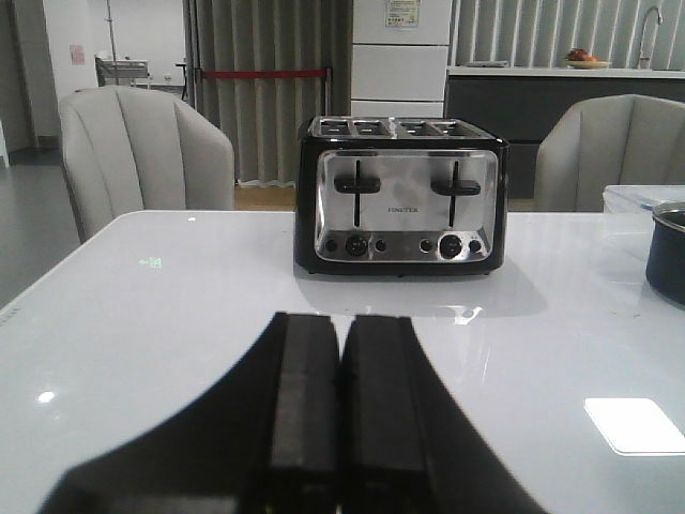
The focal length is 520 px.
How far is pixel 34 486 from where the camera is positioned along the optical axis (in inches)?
13.58

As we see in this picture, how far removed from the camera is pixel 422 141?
617 millimetres

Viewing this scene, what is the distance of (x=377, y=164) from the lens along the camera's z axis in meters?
0.618

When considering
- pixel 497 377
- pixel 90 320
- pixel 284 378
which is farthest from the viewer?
pixel 90 320

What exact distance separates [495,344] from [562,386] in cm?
7.8

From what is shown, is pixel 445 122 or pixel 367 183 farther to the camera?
pixel 445 122

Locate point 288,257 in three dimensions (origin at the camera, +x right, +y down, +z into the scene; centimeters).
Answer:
(-7.8, 3.4, 74.0)

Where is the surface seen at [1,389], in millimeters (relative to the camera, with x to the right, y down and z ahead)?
(-288, 131, 445)

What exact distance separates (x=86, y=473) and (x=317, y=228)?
0.580m

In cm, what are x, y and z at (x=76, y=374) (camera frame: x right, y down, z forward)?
(-23.5, 12.4, 46.6)

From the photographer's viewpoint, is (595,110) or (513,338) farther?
(595,110)

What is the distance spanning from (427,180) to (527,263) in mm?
210

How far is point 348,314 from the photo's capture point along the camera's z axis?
57.9 cm

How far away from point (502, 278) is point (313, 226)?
253 mm

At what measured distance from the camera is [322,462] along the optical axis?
0.073 m

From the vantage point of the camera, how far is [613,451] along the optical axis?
0.380m

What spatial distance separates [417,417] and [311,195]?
1.805 ft

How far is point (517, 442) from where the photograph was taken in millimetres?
388

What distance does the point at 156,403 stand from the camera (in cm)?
42.9

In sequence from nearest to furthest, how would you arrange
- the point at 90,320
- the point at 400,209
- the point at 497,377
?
the point at 497,377 → the point at 90,320 → the point at 400,209

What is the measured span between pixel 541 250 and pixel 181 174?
115.7 cm

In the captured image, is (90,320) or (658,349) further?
(90,320)

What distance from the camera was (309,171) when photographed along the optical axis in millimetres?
618
